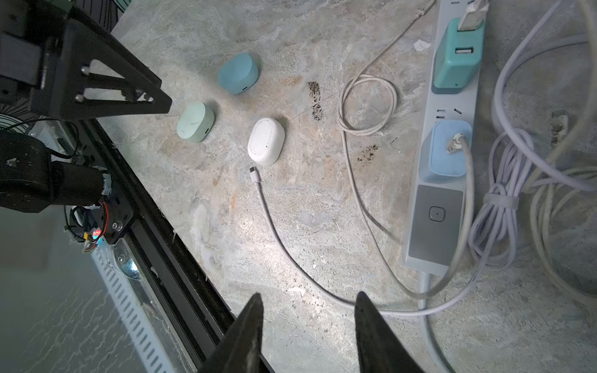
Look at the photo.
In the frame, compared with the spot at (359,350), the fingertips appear higher.
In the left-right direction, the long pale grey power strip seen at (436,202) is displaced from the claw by 12 cm right.
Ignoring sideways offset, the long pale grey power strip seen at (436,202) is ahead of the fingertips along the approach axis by 11 cm.
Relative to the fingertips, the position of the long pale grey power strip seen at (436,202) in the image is higher.
